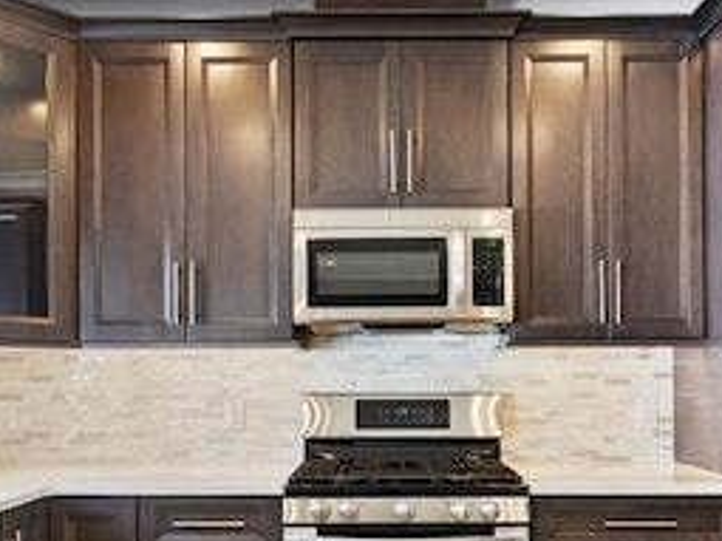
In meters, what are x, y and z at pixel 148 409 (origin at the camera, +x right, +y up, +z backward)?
(-0.83, -0.56, -3.43)

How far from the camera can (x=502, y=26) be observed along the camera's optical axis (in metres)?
3.21

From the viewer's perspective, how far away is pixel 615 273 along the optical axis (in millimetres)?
3139

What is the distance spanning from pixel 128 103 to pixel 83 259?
58 centimetres

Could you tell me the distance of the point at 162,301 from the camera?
3198 millimetres

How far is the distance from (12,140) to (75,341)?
2.32 ft

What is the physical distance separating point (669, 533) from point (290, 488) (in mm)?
1226

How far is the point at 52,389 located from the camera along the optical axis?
3441 mm

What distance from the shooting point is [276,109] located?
325 centimetres

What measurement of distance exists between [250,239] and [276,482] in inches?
35.5

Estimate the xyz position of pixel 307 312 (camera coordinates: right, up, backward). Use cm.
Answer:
(-19, -16, -307)

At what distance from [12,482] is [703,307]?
242cm

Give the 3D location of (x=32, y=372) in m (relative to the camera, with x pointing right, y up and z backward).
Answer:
(-1.28, -0.41, -3.44)

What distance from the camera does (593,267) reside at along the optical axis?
10.3 feet

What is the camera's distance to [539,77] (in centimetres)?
326

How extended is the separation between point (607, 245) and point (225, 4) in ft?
5.64

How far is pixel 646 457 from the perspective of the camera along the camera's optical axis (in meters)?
3.34

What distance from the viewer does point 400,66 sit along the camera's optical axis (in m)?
3.23
